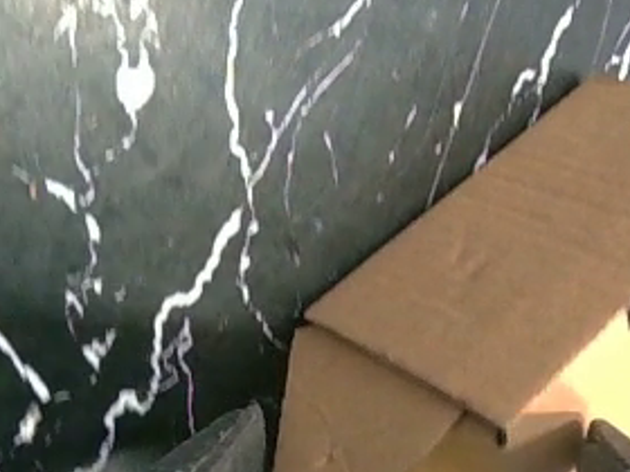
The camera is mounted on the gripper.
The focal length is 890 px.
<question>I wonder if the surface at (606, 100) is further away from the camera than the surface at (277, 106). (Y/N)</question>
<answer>Y.</answer>
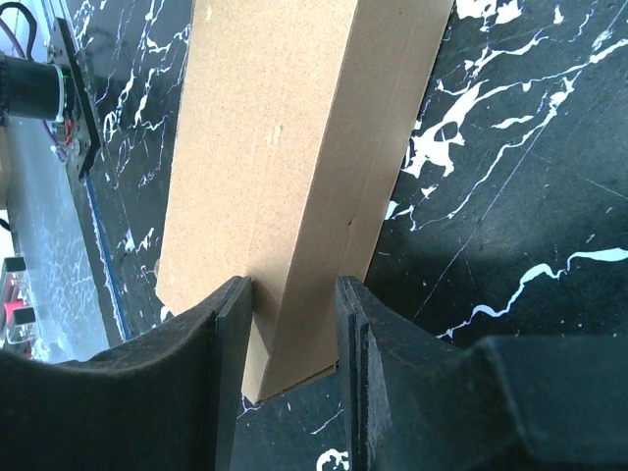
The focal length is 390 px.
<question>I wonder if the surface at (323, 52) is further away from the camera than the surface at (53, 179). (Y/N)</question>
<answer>N.</answer>
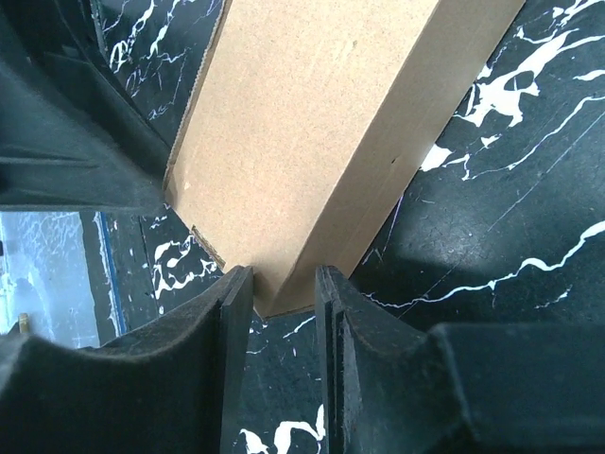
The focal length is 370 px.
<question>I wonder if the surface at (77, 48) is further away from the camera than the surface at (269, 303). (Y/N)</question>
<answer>Y.</answer>
